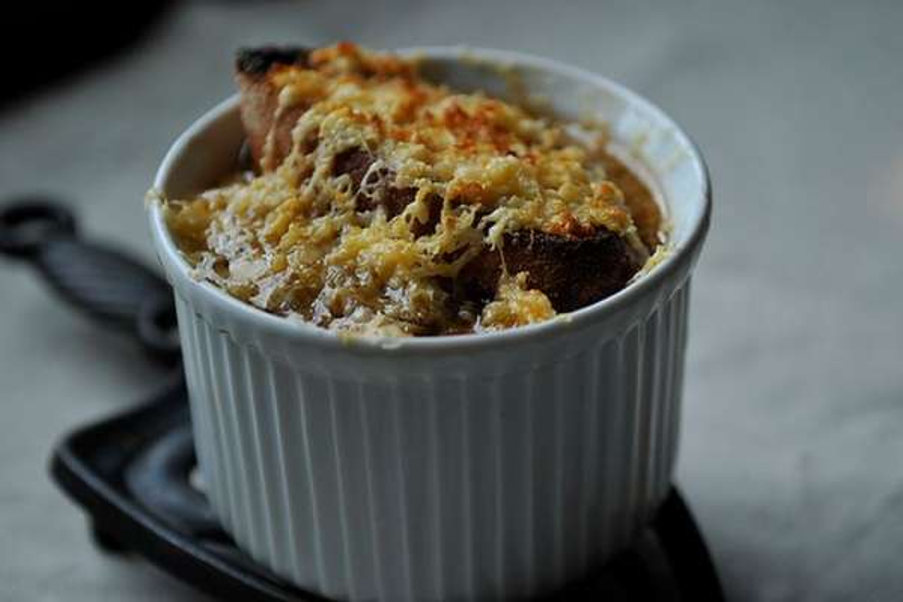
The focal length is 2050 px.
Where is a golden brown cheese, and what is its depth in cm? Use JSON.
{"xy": [402, 252], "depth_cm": 36.0}
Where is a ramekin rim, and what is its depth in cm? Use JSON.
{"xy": [443, 343], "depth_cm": 34.3}
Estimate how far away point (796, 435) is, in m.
0.472
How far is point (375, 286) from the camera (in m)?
0.362
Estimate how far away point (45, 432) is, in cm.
49.5
